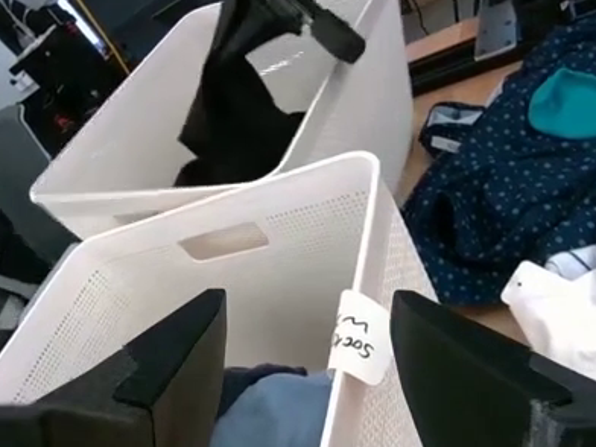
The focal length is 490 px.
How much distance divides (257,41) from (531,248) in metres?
0.320

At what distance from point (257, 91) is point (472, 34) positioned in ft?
1.535

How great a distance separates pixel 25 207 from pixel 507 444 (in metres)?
1.770

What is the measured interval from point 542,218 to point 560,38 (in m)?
0.235

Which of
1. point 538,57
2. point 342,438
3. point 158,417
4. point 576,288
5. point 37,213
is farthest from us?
point 37,213

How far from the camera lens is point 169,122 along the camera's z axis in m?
0.613

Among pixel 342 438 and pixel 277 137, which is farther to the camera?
pixel 277 137

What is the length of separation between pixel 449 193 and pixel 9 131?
4.439 ft

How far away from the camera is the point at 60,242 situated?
1570 mm

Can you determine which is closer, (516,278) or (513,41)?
(516,278)

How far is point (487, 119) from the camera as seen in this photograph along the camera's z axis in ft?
1.875

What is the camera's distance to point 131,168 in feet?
1.845

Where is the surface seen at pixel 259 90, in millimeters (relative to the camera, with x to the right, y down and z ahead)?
(-39, -130, 481)

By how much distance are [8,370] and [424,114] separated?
0.615m

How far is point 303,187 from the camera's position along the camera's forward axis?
1.066 ft

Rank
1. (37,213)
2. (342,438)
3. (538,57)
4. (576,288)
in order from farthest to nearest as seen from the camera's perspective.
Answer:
1. (37,213)
2. (538,57)
3. (576,288)
4. (342,438)

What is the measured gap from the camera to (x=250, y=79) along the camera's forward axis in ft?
1.545

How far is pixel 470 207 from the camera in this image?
0.519 m

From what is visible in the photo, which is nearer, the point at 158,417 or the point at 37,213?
the point at 158,417

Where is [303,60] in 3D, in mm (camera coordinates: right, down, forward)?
(5, -224, 680)

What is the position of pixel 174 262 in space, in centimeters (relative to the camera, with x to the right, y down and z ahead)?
(-10.6, 3.3, 41.2)

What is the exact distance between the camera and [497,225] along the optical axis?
502 millimetres

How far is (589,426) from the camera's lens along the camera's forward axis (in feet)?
0.176
